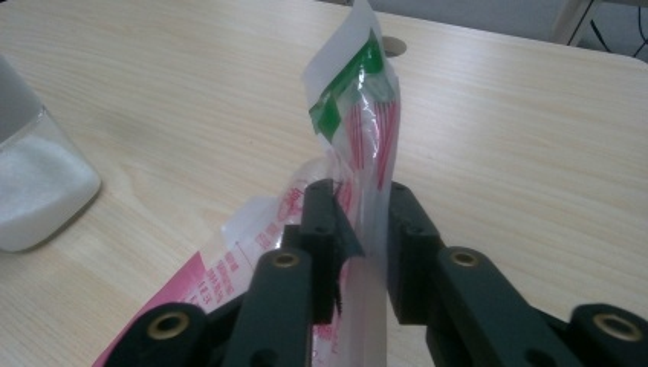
How far does the point at (578, 170) lie from the point of view of this shot?
Answer:
It's roughly 0.231 m from the lens.
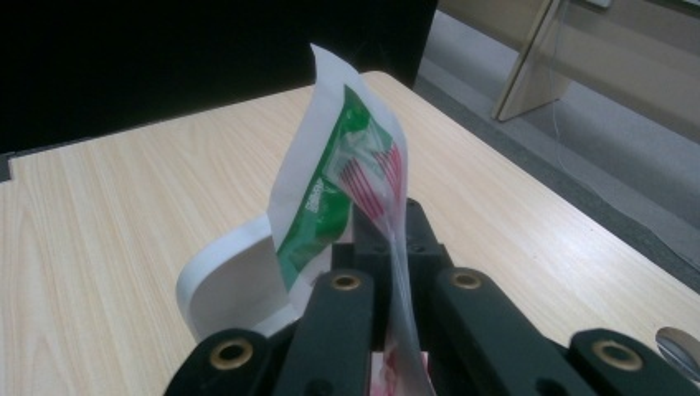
How far does the point at (360, 101) lie from the point of view of this shot?
Answer:
It's roughly 0.095 m from the lens.
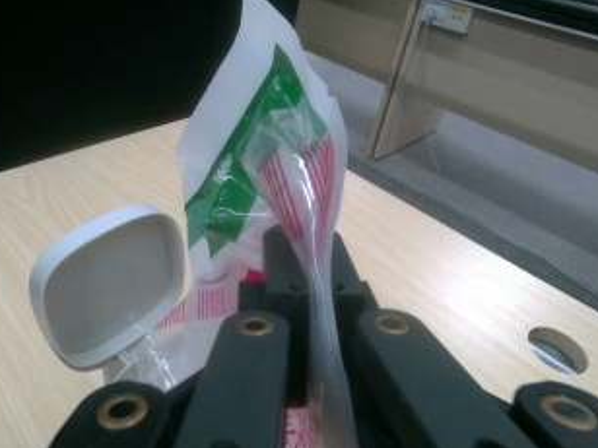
How far does the point at (542, 340) lie from the point of view of this shot?
Answer:
It's roughly 0.406 m from the lens.
